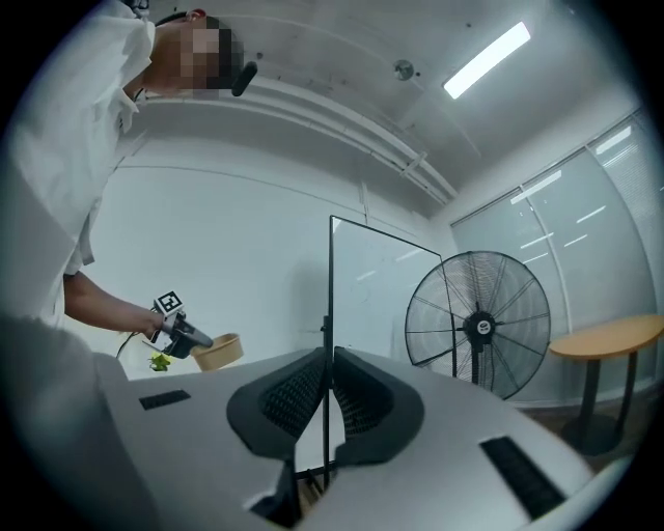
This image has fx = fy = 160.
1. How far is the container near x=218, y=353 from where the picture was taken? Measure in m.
around 0.249 metres
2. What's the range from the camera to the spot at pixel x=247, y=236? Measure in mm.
around 936 millimetres
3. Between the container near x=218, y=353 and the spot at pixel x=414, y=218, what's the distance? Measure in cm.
around 239.5 centimetres
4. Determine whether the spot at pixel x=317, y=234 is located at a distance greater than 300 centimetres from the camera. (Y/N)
N
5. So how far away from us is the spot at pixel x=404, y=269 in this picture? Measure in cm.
around 106.8 centimetres
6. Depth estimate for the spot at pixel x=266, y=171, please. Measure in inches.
around 45.6 inches
